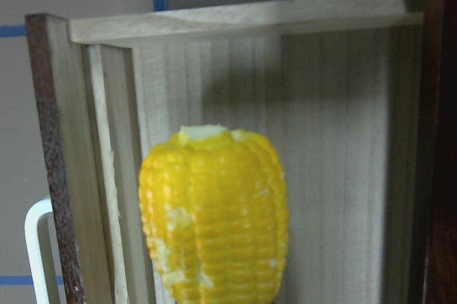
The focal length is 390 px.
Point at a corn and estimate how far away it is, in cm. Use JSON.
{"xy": [211, 192], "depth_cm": 11.0}
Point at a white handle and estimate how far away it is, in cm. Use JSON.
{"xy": [36, 229], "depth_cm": 20.7}
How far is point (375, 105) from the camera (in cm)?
21.3
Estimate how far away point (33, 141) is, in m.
0.361
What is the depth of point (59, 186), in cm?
16.6
